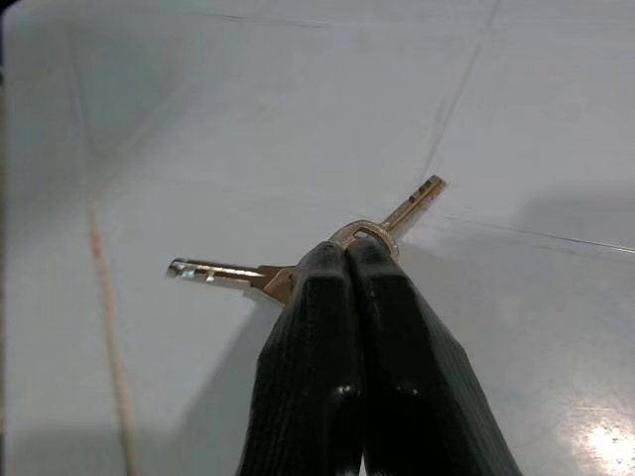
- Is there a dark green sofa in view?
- No
- So how far is the point at x=298, y=235 from the point at x=607, y=258 in mm? A rough figure will do.
- Approx. 91 millimetres
- Any idea how far the point at x=92, y=86 is from the point at x=454, y=183 in mm? A rough figure will do.
- Approx. 167 millimetres
- Point to any keys, then give the depth in mm.
- x=223, y=270, 124 millimetres
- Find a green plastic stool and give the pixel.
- I can't answer that: there isn't a green plastic stool in the photo.
